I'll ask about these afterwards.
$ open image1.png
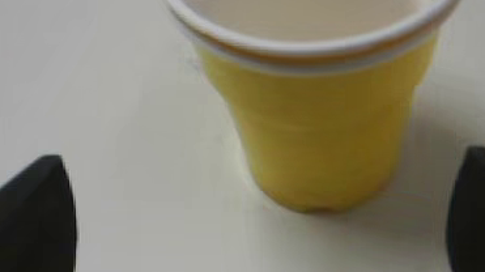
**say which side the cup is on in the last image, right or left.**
right

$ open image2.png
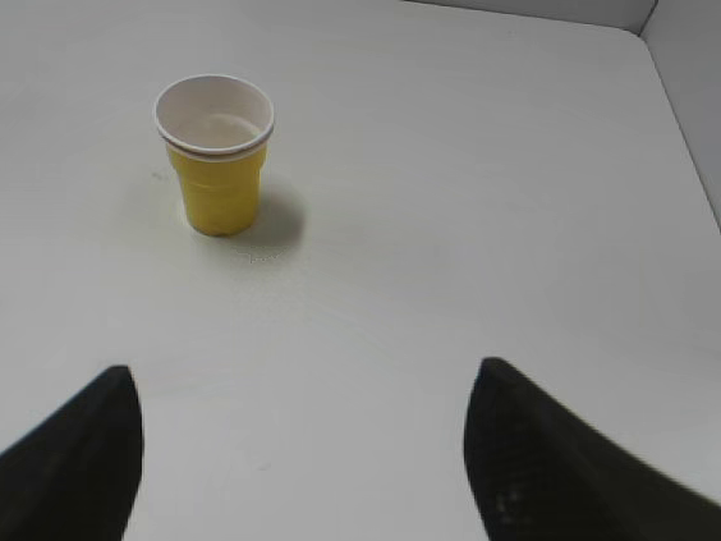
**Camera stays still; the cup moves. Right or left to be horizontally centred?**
right

